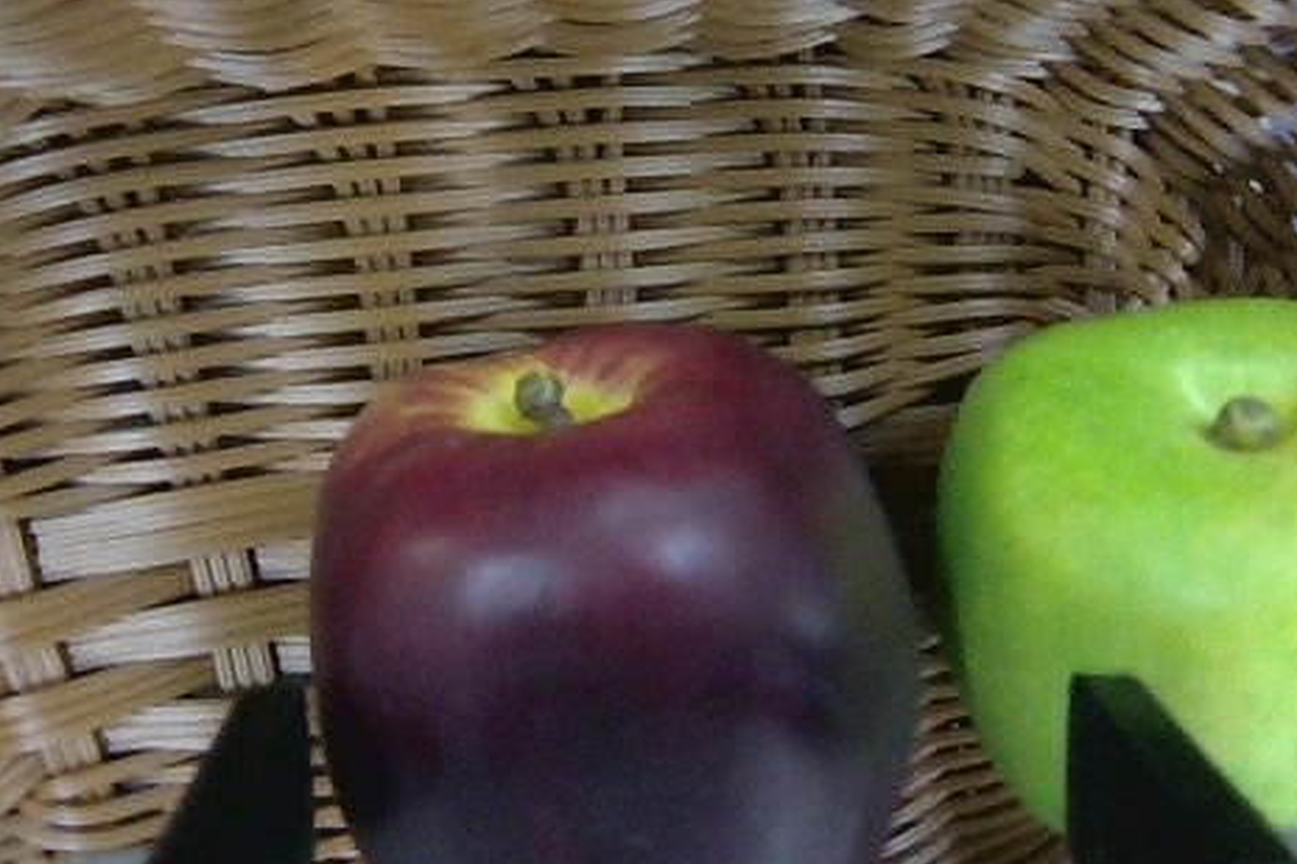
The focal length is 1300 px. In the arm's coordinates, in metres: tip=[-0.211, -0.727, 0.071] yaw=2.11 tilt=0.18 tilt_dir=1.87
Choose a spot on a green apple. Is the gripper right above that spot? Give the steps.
Green apple: at (1208, 499)
Going straight down, the gripper lands at: (681, 717)
Offset right in the picture ≈ 0.067 m
Offset up in the picture ≈ 0.024 m
Picture right, in the arm's axes = (cos(yaw), sin(yaw)) = (cos(2.11), sin(2.11)) = (-0.513, 0.858)
Picture up, in the arm's axes = (-sin(yaw), cos(yaw)) = (-0.858, -0.513)
Move = offset right × picture right + offset up × picture up = 0.067 × (-0.513, 0.858) + 0.024 × (-0.858, -0.513) = (-0.055, 0.045) m
Target = tip + move = (-0.211, -0.727) + (-0.055, 0.045) = (-0.266, -0.682) m
Distance to move = √((-0.055)² + 0.045²) = 0.071 m
Lined up (within 0.02 m)? 0.071 ≥ 0.02, so no
